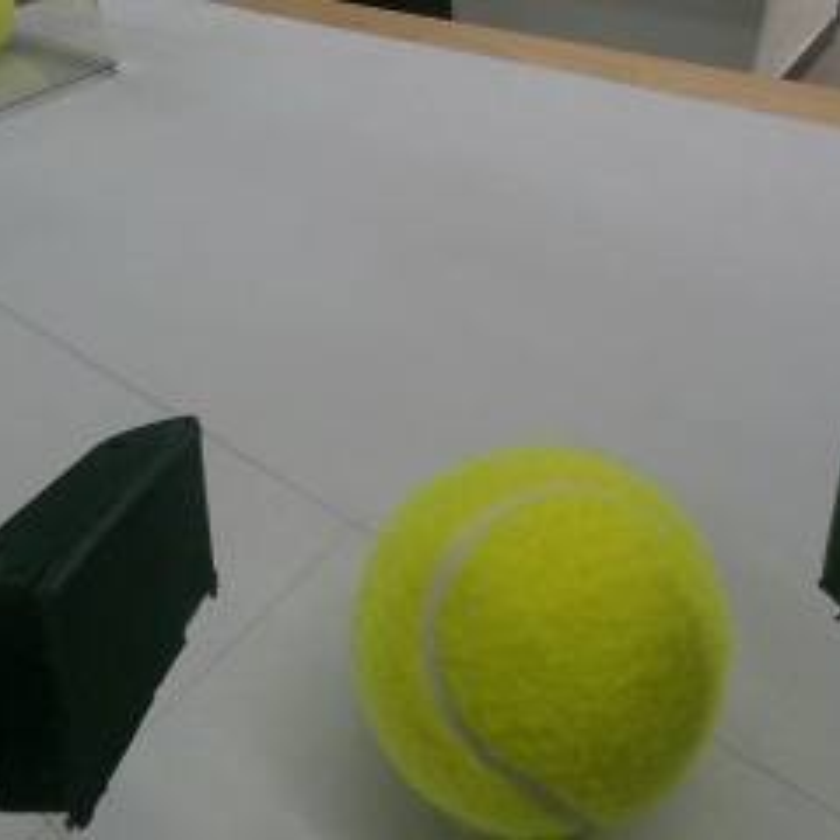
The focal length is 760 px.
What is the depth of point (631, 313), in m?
0.259
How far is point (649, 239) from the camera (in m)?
0.291
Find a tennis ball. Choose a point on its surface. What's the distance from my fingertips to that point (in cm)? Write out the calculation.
Where the fingertips would meet: pixel (507, 464), depth ≈ 11.2 cm
Tennis ball: pixel (544, 631), depth ≈ 11.1 cm
Forward = object depth − fingertip depth = 11.1 − 11.2 = -0.1 cm
Right of the fingertips ≈ 0.5 cm
Down from the fingertips ≈ 2.4 cm
Straight-line distance = √(forward² + right² + down²) = √((-0.1)² + 0.5² + 2.4²) = 2.5 cm
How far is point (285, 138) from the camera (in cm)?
37.5
